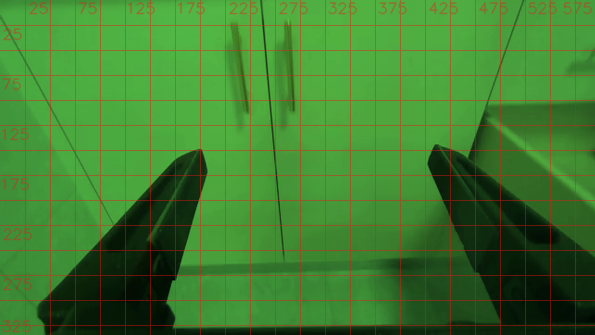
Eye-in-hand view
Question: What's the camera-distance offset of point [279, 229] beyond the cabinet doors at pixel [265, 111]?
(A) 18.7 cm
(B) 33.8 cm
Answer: A

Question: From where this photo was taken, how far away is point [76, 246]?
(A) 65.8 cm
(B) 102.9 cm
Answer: A

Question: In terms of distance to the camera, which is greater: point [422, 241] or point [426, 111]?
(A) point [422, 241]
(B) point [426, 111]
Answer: A

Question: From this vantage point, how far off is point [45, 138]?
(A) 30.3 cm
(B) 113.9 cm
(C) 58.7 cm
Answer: C

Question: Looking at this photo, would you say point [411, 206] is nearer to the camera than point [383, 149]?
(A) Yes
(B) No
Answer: B

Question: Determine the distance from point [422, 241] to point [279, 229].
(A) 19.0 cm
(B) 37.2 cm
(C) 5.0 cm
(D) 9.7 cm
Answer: B

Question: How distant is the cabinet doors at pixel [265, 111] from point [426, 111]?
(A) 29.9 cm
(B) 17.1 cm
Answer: A

